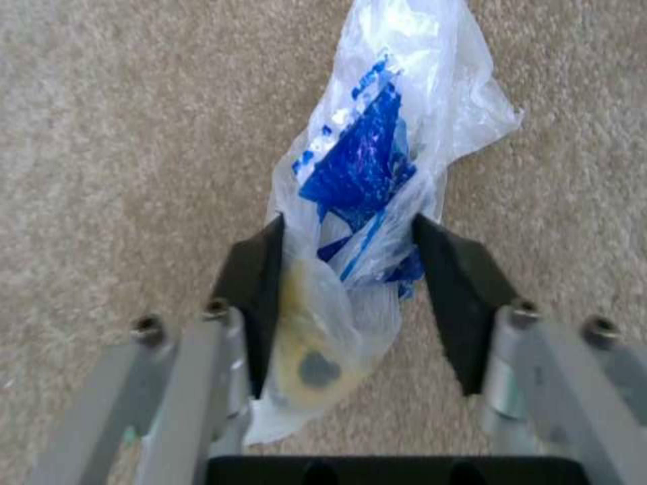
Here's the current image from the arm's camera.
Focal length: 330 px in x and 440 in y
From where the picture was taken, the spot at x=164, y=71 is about 17 cm away.
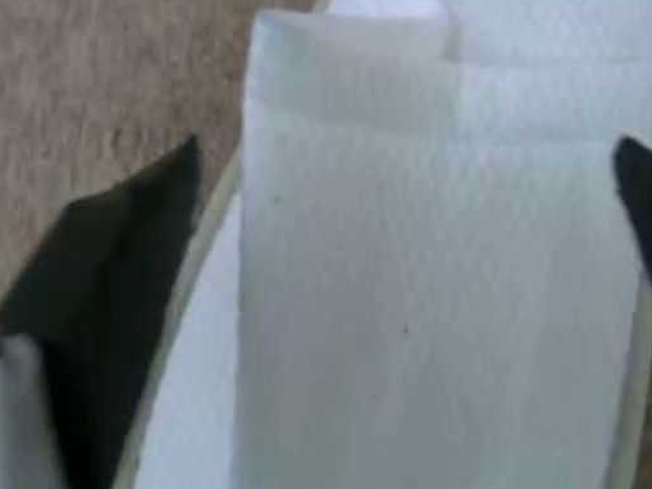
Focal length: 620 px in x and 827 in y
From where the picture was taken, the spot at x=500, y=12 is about 15 cm away.
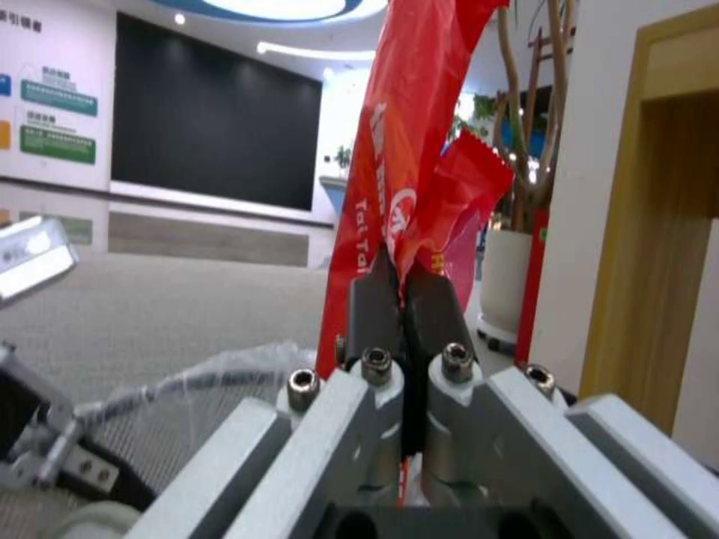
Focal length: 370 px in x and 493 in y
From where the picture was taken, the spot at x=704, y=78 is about 55 cm away.
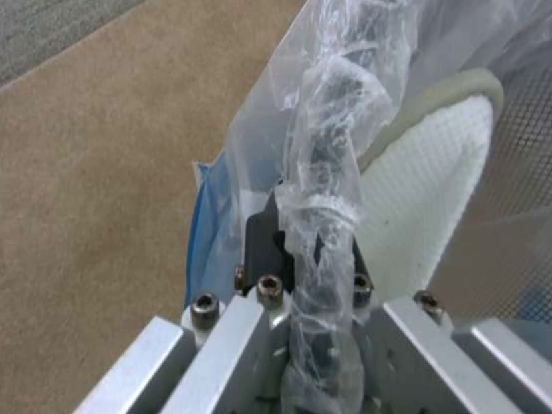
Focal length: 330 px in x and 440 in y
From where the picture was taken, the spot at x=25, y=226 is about 42 cm away.
